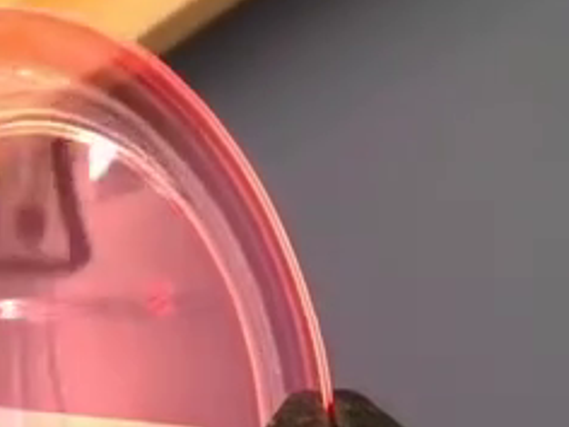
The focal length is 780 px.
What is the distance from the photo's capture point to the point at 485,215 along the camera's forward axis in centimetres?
21.7

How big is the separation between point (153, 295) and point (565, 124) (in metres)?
0.135

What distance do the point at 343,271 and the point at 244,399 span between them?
0.101 m

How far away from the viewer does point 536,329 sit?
0.680ft

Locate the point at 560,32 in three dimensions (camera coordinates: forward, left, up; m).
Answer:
(0.224, -0.076, 0.050)

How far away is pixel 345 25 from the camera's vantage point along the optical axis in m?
0.240

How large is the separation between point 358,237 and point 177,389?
0.343 ft

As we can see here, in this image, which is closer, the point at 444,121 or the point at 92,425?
the point at 92,425

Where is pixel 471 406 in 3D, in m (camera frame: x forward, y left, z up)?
(0.207, -0.050, -0.052)

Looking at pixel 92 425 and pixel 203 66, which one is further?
pixel 203 66

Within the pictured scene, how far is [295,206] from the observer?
231 mm

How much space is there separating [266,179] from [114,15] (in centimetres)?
6.2

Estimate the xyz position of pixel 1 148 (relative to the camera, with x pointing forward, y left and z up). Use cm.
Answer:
(14.7, 5.3, 1.2)

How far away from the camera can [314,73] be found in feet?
0.784

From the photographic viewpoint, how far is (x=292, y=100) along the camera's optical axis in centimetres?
23.9

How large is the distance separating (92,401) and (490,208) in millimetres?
127

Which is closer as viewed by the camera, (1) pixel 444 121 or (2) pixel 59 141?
(2) pixel 59 141

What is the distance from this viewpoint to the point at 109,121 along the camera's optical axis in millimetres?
139

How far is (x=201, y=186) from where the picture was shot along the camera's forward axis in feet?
0.437

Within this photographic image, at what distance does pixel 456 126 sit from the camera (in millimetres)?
225
